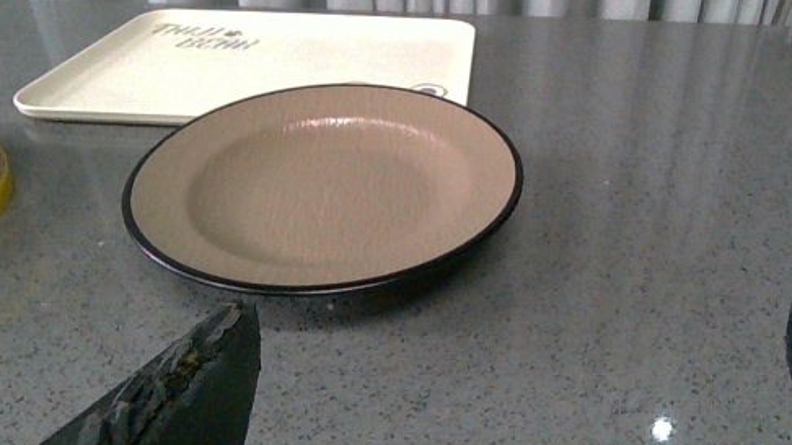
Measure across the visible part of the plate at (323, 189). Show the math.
True span ≈ 21.1 cm
Edges: (124, 189), (520, 189)
Span in pixels = 520 - 124 = 396 px
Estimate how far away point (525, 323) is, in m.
0.330
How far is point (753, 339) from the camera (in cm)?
32.5
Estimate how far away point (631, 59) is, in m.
0.670
